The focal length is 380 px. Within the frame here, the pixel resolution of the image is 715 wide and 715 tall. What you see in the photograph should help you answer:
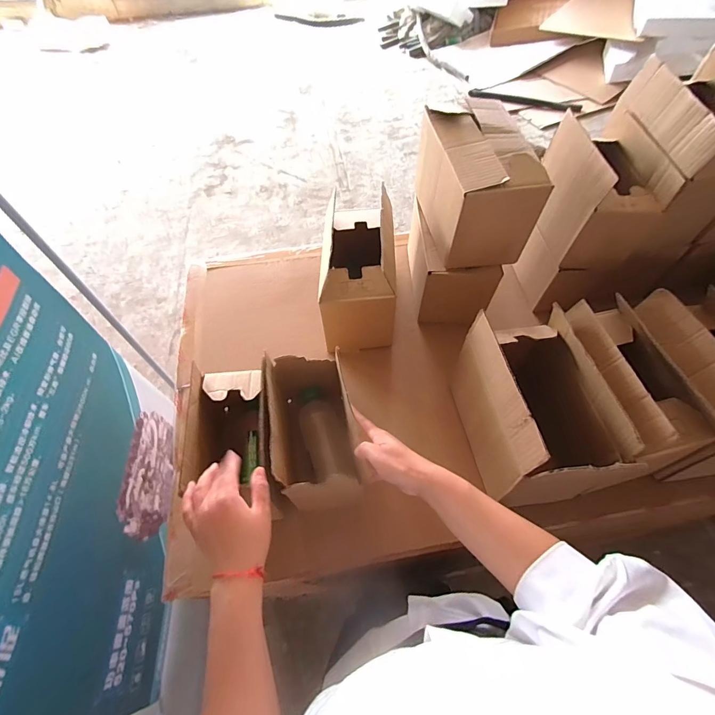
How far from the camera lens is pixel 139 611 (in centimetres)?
98.3

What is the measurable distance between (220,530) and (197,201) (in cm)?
240.4

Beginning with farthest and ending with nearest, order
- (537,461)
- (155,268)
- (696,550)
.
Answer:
(155,268) → (696,550) → (537,461)

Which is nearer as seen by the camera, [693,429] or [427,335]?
[693,429]

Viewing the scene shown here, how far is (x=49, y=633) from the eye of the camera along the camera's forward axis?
0.71m

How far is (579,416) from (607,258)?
314 mm

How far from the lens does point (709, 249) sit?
31.50 inches

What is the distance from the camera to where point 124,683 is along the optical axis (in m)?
0.91

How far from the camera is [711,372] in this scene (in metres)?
0.52

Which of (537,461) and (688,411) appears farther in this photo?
(688,411)

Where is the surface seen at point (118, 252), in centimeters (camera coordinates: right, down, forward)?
(-134.0, -58.9, 214.0)

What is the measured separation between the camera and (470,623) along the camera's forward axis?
1.485ft

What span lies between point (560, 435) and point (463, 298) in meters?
0.29

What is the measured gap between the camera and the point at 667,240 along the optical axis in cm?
70.3

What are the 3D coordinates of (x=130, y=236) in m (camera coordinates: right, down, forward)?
(-1.311, -0.698, 2.212)

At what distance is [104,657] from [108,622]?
2.65 inches

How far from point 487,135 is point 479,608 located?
2.216 feet

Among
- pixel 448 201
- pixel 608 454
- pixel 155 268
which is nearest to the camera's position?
pixel 608 454

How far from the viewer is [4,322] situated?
0.67 metres

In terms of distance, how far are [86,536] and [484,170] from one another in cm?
104.9

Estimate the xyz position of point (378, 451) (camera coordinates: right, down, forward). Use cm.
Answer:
(2.5, 11.3, 46.1)

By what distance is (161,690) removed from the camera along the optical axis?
1.07 m
